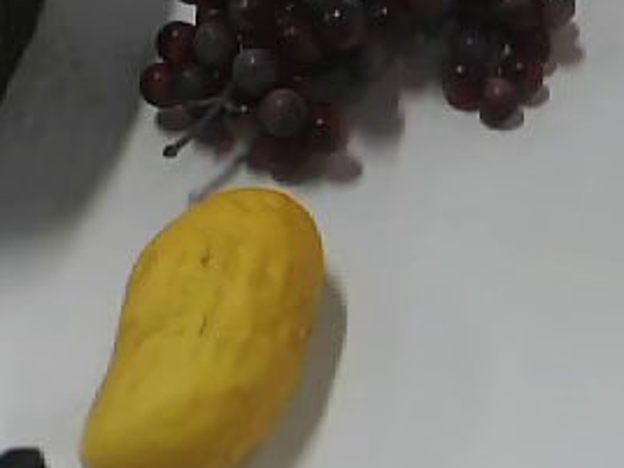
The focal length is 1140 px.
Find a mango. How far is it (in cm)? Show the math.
Location: (227, 285)
Opposite edges: (120, 318), (299, 372)
Apparent span = sqrt((299 - 120)**2 + (372 - 318)**2) = 187 px
True span ~ 5.9 cm
Depth = focal length * true span / apparent span = 1140 * 5.9 / 187 = 36.0 cm
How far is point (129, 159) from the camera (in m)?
0.46
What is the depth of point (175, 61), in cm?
44.9
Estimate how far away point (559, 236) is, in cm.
44.3
